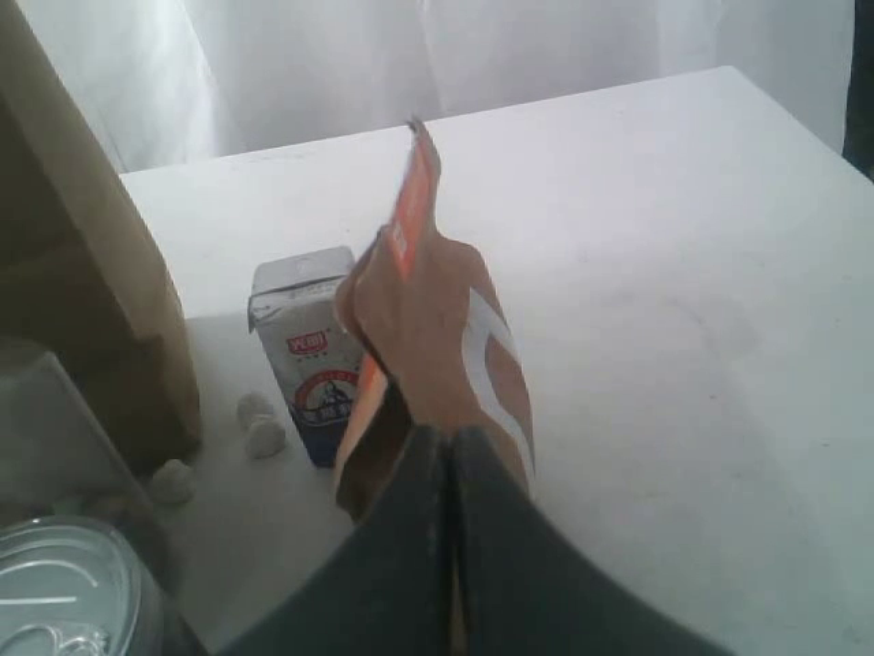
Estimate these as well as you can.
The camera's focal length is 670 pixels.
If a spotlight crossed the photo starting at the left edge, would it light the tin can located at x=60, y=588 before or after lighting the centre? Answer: Before.
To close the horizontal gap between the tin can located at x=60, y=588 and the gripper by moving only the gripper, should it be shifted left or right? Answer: Left.
